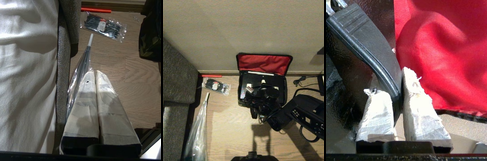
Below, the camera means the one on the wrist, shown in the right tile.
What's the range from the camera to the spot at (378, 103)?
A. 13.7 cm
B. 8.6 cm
B

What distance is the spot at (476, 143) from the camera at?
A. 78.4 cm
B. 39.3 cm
B

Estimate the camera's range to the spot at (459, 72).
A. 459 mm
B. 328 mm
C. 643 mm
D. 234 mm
D

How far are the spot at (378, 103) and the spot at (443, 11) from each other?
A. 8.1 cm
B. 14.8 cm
B

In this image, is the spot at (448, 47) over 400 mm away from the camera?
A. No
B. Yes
A

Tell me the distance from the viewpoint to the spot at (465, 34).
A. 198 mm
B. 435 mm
A

